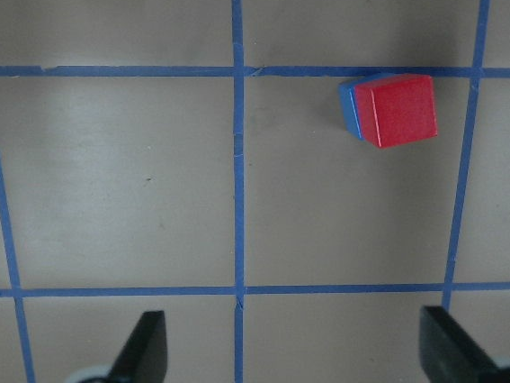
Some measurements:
* **planar TCP move to the red block at x=396, y=105 (centimetres; use signs: + is right and up):** (9.6, 9.1)
* **sideways offset of the blue block at x=345, y=87 from fingertips (centimetres; use signs: + is right):** 6.7
* **wrist frame vert delta from the gripper axis to the blue block at x=345, y=87 (centimetres; use signs: + is up):** 11.0
